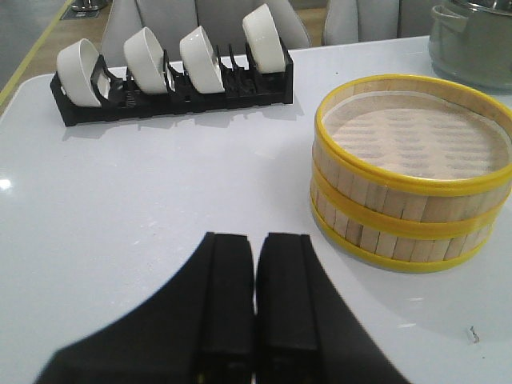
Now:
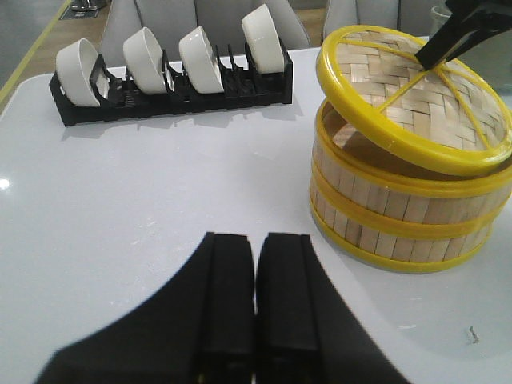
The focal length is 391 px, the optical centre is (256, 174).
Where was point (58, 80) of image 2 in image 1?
[59, 80]
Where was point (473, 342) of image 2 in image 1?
[473, 342]
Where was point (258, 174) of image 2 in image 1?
[259, 173]
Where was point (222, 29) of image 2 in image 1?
[222, 29]
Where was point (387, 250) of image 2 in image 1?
[388, 249]
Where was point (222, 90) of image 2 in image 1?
[222, 89]
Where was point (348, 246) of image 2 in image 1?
[349, 245]
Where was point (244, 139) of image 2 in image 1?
[244, 139]
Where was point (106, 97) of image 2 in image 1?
[106, 97]
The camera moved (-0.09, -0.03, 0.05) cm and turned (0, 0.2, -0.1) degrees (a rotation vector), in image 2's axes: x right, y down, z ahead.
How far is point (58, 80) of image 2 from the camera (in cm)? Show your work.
Same point in image 1: (59, 80)
Lens distortion: small
Corrected for the turn = (59, 80) rotated by (0, -0.2, 0.1) degrees = (57, 79)
Shift in x = 57 - 58 = -1 px, too small to triangulate
Estimated depth ~ 65.2 cm
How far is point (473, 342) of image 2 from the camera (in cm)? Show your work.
Same point in image 1: (473, 342)
Lens distortion: small
Corrected for the turn = (473, 342) rotated by (0, -0.2, 0.1) degrees = (471, 342)
Shift in x = 471 - 473 = -2 px, too small to triangulate
Estimated depth ~ 37.3 cm
